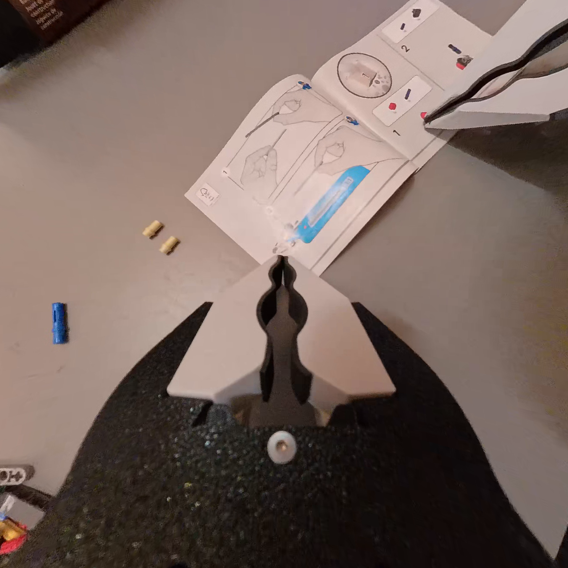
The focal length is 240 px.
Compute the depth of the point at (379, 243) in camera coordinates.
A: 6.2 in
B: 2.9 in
A: 6.2 in
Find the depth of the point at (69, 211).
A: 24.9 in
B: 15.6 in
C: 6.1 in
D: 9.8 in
C: 6.1 in
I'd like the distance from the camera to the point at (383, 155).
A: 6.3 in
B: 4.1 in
A: 6.3 in
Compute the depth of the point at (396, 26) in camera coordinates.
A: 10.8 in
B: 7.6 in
B: 7.6 in
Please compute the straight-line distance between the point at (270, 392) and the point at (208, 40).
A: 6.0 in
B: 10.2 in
B: 10.2 in
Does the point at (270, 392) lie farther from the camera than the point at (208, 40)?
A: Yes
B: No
B: No
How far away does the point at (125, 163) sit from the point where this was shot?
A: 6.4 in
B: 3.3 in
A: 6.4 in
